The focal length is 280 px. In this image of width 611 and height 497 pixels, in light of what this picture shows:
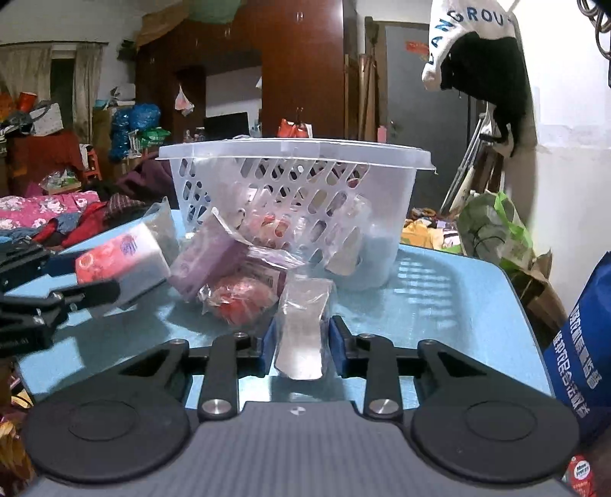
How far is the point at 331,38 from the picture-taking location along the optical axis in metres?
1.886

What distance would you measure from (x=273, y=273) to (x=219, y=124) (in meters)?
3.181

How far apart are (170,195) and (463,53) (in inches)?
50.21

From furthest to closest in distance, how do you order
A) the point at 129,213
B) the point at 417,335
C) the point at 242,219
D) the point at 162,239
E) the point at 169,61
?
the point at 169,61, the point at 129,213, the point at 242,219, the point at 162,239, the point at 417,335

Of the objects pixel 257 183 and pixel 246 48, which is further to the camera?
pixel 246 48

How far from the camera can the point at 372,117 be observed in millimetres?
2375

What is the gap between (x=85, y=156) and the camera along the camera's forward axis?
8.442 ft

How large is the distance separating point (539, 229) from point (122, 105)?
408.2cm

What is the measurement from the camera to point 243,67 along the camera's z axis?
260.1 cm

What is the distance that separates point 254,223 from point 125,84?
13.626 feet

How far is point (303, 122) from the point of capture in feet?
7.494

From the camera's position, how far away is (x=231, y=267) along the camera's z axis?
0.208 metres

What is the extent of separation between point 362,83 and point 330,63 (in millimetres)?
424

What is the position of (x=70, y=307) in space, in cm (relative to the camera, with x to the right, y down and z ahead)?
(-14.6, 3.3, 13.3)

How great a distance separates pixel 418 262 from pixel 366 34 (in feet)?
9.666

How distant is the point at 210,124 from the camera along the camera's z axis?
114.66 inches

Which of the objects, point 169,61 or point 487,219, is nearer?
point 487,219

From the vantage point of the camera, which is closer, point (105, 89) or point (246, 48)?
point (246, 48)

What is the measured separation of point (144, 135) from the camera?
8.564ft

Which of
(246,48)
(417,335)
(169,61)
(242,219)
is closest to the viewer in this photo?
(417,335)

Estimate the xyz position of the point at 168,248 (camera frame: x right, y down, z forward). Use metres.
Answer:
(-0.126, -0.006, 0.245)

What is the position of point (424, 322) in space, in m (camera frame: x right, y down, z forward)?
(0.099, 0.054, 0.213)

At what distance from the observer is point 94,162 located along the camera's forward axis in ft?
8.922
